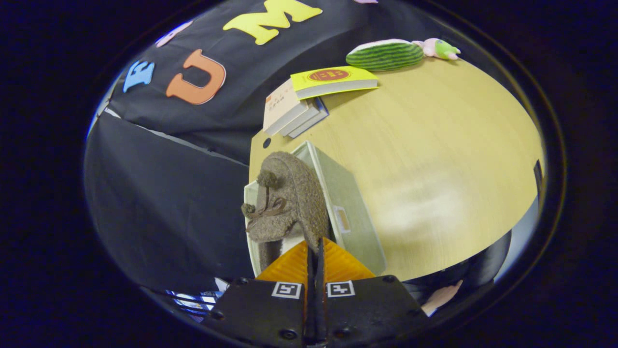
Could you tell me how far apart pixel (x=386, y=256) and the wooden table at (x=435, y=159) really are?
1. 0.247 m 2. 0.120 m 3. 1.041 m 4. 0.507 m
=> 1
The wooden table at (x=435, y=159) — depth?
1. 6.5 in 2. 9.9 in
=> 2
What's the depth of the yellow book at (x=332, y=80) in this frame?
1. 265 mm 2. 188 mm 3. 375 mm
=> 3
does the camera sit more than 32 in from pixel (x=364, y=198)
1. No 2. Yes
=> 1
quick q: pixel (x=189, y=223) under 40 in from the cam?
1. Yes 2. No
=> 1
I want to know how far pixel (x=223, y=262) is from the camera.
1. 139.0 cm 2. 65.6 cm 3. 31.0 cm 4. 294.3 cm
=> 2
